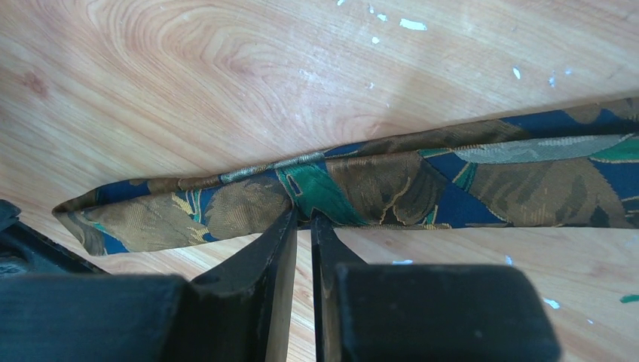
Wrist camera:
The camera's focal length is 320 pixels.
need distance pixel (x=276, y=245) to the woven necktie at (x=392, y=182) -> Estimated: 50 mm.
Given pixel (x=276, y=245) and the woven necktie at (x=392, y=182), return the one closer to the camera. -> It's pixel (x=276, y=245).
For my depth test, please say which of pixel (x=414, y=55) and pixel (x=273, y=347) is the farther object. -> I think pixel (x=414, y=55).
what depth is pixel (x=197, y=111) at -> Somewhere near 151 mm.
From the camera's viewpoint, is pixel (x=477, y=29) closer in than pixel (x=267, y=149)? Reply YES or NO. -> YES
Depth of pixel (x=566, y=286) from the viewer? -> 129 mm or so.
